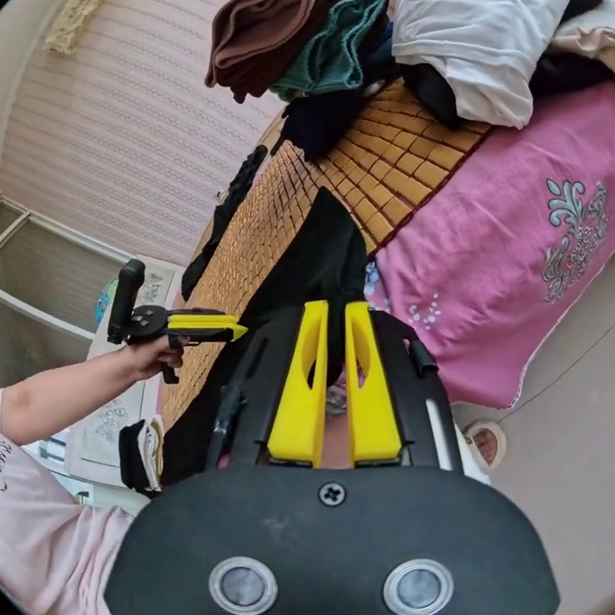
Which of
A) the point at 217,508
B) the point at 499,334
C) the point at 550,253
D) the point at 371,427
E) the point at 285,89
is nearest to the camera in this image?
the point at 217,508

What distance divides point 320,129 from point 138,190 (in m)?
2.121

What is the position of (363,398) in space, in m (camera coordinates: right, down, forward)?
(0.017, 0.028, 0.072)

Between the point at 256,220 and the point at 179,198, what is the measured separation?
170.4cm

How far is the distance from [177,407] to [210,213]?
1.745 m

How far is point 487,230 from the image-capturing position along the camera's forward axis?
14.7cm

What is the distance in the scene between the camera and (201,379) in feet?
1.992

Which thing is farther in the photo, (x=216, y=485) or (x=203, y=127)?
(x=203, y=127)

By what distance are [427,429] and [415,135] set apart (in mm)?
301

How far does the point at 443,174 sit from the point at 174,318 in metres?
0.390

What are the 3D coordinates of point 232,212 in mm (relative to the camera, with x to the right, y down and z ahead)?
(-345, -425, 1039)

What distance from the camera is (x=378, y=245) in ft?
0.743

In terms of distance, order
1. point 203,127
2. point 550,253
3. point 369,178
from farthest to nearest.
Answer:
point 203,127 > point 369,178 > point 550,253

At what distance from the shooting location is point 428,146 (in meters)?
0.204

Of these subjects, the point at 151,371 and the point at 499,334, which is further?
the point at 151,371

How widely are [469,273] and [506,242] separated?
38mm

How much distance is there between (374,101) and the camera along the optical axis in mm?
342

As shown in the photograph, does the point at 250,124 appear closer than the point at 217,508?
No

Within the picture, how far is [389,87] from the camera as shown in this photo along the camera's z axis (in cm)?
31.9

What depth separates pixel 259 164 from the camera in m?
1.034

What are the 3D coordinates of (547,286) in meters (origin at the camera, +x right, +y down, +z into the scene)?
(0.210, -0.018, 0.150)

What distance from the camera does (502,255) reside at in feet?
0.475

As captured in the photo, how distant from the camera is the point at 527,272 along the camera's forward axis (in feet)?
0.458
